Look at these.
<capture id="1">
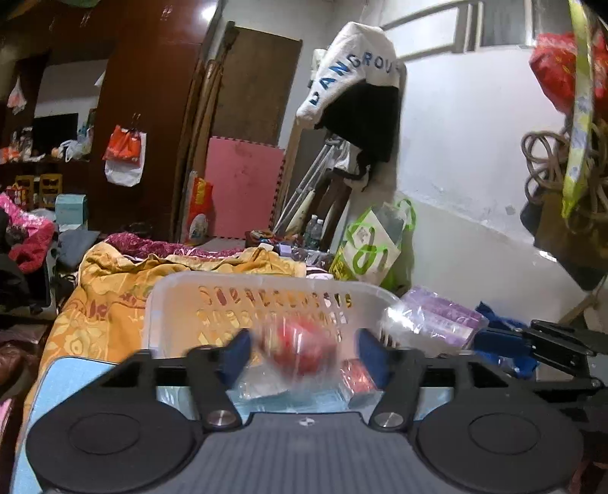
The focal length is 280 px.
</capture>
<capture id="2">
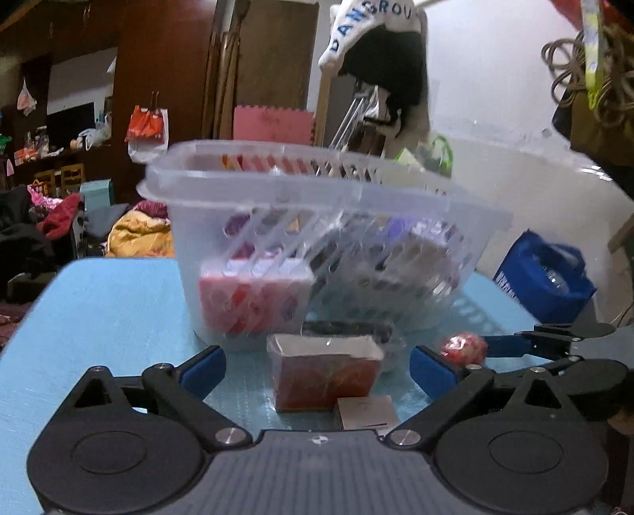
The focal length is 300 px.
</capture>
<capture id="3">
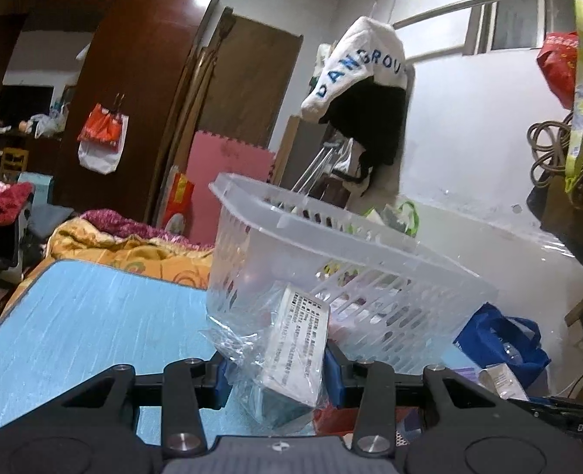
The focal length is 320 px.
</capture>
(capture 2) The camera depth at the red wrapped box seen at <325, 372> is 0.155 m.
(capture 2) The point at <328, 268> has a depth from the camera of 0.184 m.
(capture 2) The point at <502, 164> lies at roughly 0.725 m from the camera.
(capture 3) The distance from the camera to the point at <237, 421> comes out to 0.173 m.
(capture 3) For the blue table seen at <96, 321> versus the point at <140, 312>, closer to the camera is the blue table seen at <96, 321>.
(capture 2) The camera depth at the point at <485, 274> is 0.838 m.
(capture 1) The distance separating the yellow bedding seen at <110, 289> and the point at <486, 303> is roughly 1.187 m.
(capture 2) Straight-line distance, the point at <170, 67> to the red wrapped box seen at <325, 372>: 2.391 m.
